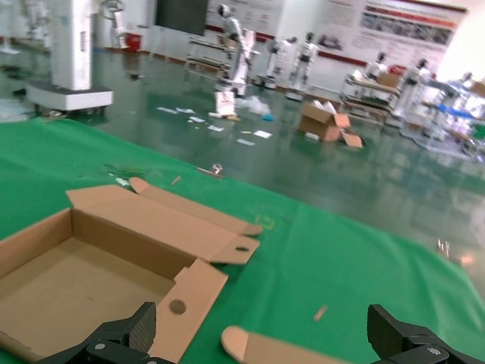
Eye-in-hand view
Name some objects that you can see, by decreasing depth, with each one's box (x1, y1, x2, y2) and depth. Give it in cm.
- white humanoid robot: [258, 36, 298, 89]; 627.2 cm
- white humanoid robot: [286, 32, 319, 101]; 600.5 cm
- white humanoid robot: [365, 52, 389, 81]; 553.4 cm
- wall poster: [317, 0, 466, 72]; 549.3 cm
- brown cardboard piece: [377, 73, 401, 89]; 546.6 cm
- white humanoid robot: [216, 5, 255, 97]; 528.5 cm
- white humanoid robot: [393, 59, 431, 118]; 526.4 cm
- brown cardboard piece: [342, 130, 363, 149]; 432.3 cm
- brown cardboard piece: [299, 103, 350, 142]; 400.7 cm
- white paper sheet: [254, 130, 272, 139]; 389.6 cm
- white humanoid robot: [27, 0, 121, 111]; 265.2 cm
- open cardboard box: [0, 179, 261, 362]; 41.7 cm
- brown cardboard piece: [221, 326, 344, 364]; 36.1 cm

